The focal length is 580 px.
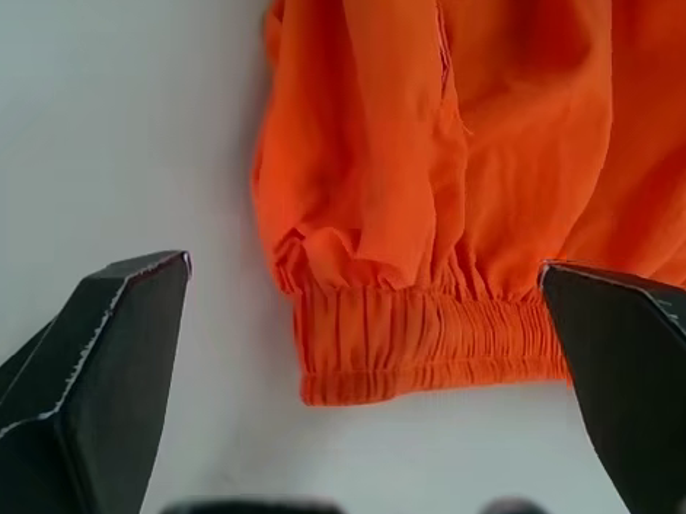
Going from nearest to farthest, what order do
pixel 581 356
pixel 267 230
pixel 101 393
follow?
pixel 101 393
pixel 581 356
pixel 267 230

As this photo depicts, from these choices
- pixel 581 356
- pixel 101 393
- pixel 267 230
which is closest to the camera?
pixel 101 393

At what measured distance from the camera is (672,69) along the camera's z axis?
6.76 inches

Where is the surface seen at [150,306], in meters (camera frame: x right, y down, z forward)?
(-0.027, 0.007, 0.081)

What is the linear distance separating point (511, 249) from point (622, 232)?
0.139 feet

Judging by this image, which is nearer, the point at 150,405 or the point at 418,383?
the point at 150,405

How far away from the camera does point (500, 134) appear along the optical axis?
0.15m

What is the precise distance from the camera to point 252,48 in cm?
15.1

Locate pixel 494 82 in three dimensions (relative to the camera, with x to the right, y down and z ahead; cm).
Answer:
(4.1, -4.7, 15.5)

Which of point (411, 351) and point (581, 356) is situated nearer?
point (581, 356)

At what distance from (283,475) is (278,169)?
79mm

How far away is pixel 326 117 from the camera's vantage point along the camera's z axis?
134 mm

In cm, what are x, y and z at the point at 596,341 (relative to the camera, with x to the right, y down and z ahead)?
(3.7, 1.2, 8.6)

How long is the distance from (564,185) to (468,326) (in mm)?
47

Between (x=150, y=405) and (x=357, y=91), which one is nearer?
(x=150, y=405)

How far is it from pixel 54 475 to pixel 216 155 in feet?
0.33

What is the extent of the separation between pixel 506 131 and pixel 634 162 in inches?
2.10

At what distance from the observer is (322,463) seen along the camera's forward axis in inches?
6.10

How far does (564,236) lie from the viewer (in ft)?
0.54

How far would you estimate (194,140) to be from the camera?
143 mm

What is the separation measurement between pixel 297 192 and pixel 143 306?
6.0cm

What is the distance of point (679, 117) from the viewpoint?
17.4 cm

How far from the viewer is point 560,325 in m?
0.10
